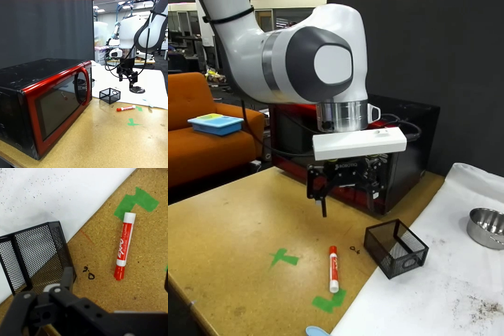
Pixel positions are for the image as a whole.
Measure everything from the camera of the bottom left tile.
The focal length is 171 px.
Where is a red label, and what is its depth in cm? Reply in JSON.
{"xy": [124, 242], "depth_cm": 28.5}
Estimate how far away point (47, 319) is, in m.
0.114
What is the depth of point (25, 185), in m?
0.297
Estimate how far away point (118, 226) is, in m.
0.298
